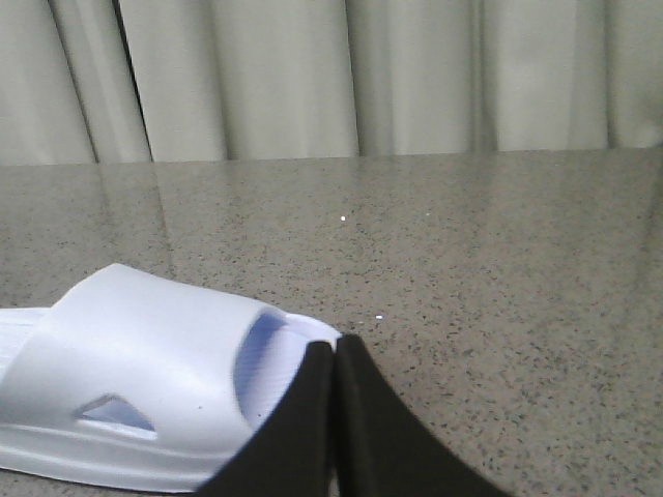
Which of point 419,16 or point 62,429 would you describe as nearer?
point 62,429

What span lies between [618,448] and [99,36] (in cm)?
62.8

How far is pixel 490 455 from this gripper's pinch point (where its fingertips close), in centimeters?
11.7

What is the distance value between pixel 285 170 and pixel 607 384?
1.367ft

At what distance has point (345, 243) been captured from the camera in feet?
1.28

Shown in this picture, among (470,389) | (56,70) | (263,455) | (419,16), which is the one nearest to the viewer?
(263,455)

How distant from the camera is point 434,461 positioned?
6.8 cm

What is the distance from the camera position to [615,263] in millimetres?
338

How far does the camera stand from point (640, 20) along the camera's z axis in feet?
1.80

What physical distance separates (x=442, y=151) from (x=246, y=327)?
1.488 ft

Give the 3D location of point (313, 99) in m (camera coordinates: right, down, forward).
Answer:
(-0.026, -0.162, 0.596)

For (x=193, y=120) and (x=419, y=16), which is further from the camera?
(x=193, y=120)

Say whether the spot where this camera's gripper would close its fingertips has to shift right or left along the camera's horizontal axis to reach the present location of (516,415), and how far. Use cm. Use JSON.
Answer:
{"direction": "right", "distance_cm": 7.7}

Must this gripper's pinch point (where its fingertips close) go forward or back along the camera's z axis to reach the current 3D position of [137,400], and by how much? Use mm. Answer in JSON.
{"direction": "forward", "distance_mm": 68}

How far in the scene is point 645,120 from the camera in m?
0.60

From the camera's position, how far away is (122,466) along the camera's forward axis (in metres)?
0.19

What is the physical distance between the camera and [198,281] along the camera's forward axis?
0.35 metres

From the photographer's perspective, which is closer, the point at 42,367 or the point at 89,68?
the point at 42,367

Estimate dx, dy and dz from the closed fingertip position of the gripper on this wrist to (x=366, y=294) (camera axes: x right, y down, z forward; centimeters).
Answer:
(1.8, 0.4, 20.1)

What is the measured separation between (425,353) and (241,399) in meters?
0.10

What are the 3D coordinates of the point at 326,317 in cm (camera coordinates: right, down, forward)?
(-0.5, 4.7, 29.7)

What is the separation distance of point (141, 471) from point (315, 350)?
125mm

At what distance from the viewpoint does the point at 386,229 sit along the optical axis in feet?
1.35

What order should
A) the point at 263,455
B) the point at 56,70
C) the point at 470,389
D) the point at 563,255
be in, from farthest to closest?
the point at 56,70 → the point at 563,255 → the point at 470,389 → the point at 263,455

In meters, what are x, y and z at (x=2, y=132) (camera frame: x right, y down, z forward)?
(-0.428, -0.136, 0.657)

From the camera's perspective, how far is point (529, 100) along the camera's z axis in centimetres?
58.8

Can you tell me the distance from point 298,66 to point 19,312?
41.0 cm
